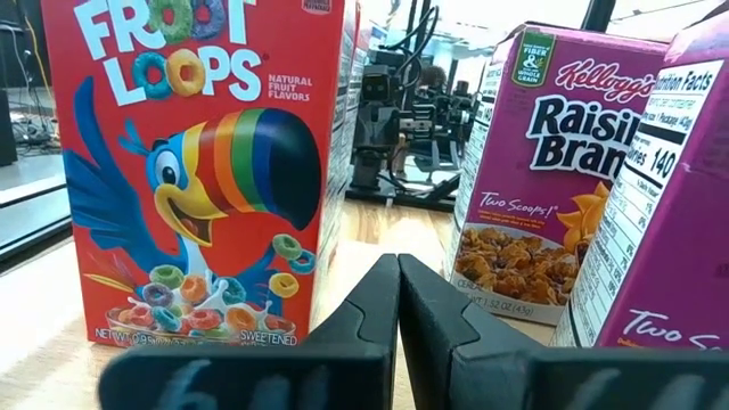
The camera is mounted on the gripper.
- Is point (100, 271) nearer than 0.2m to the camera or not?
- yes
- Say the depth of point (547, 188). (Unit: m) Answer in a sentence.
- In camera coordinates, point (547, 188) has a depth of 0.155m.
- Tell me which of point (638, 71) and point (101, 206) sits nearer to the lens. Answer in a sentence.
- In the comparison between point (638, 71) and point (101, 206), the closer to the camera is point (101, 206).
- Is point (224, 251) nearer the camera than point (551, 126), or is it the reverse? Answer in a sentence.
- For point (224, 251) versus point (551, 126), closer to the camera is point (224, 251).
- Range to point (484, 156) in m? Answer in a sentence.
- Point (484, 156) sits 0.154m from the camera.
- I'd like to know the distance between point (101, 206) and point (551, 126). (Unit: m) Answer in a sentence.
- Point (101, 206) and point (551, 126) sit about 0.159m from each other.
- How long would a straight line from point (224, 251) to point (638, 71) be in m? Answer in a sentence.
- The 3D distance between point (224, 251) and point (638, 71) comes to 0.162m.
